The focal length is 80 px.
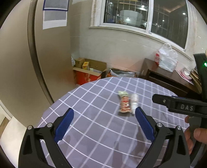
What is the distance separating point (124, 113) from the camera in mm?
192

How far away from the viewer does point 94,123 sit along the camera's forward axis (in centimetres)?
16.5

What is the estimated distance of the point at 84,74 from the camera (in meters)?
1.119

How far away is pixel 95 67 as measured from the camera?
1.295 meters

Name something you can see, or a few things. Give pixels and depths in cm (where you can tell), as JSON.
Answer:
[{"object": "small white squeeze tube", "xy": [133, 103], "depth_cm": 19.9}, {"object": "purple checked cloth", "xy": [98, 124], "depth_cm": 16.4}, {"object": "door", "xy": [16, 62]}]

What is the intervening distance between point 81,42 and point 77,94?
118.8 cm

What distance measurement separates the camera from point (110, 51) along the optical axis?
3.454 feet

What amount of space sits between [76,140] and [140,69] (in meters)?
1.127

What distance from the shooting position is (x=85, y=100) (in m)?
0.214

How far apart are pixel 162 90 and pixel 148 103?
0.131 m

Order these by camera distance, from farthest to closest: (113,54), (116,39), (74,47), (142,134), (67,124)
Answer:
(74,47)
(113,54)
(116,39)
(142,134)
(67,124)

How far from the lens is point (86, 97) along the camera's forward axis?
222mm

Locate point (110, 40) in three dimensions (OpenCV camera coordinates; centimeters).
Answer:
(8.2, -62.5, 96.3)

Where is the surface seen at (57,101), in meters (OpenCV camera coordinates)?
(-0.133, 0.045, 0.196)

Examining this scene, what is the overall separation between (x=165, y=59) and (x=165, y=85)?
30.1 cm

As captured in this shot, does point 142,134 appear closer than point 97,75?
Yes

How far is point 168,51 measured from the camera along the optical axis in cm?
56.5

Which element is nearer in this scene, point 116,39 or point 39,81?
point 39,81
